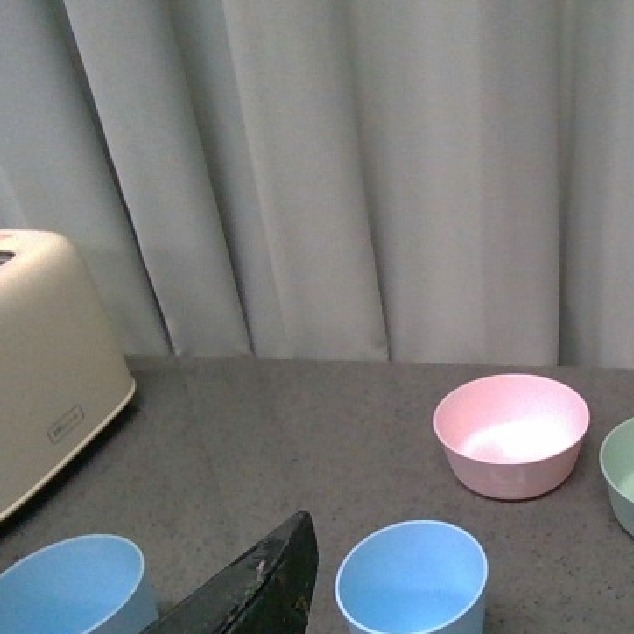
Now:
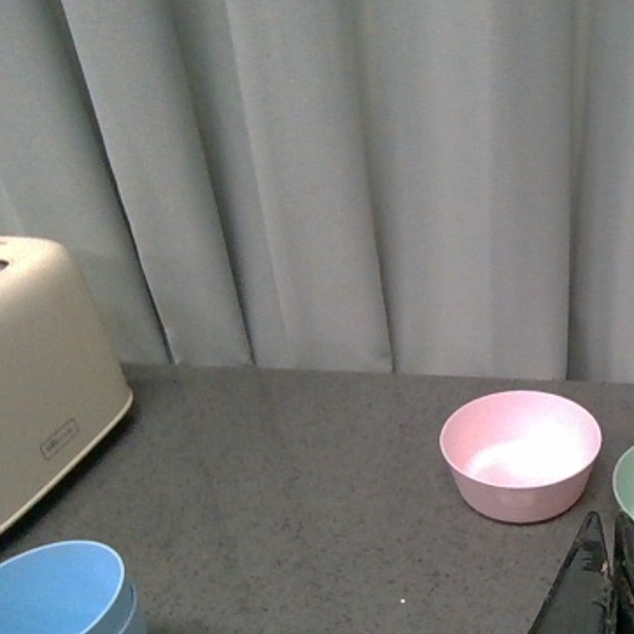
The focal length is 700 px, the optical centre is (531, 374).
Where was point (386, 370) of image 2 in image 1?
[381, 358]
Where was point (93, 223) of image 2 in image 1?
[95, 217]
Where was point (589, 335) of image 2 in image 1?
[579, 322]
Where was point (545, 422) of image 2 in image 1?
[535, 404]
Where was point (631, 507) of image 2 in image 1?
[618, 482]
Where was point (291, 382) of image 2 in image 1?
[289, 371]
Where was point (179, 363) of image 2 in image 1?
[180, 353]
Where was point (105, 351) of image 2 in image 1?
[109, 340]
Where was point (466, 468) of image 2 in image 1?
[459, 448]
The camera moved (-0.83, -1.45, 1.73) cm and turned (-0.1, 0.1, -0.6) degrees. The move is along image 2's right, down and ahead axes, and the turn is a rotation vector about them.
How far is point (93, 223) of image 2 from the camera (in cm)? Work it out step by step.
Same point in image 1: (95, 217)
Lens distortion: small
Corrected for the turn = (95, 217) rotated by (0.1, -0.1, 0.6) degrees = (95, 211)
Shift in y = 211 - 223 = -12 px
Pixels from centre = 211 - 374 = -163 px
Depth = (focal length * move down - pixels from centre * move ahead) / shift = (700 * (-1.45) - (-163) * 1.73) / (-12) = (-1015 - (-281.99)) / (-12) = -733.01 / (-12) = 61.1 cm
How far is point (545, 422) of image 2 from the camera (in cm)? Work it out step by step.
Same point in image 1: (535, 404)
Lens distortion: small
Corrected for the turn = (535, 404) rotated by (0.1, -0.1, 0.6) degrees = (533, 403)
Shift in y = 403 - 422 = -19 px
Pixels from centre = 403 - 374 = 29 px
Depth = (focal length * move down - pixels from centre * move ahead) / shift = (700 * (-1.45) - 29 * 1.73) / (-19) = (-1015 - 50.17) / (-19) = -1065.17 / (-19) = 56.1 cm
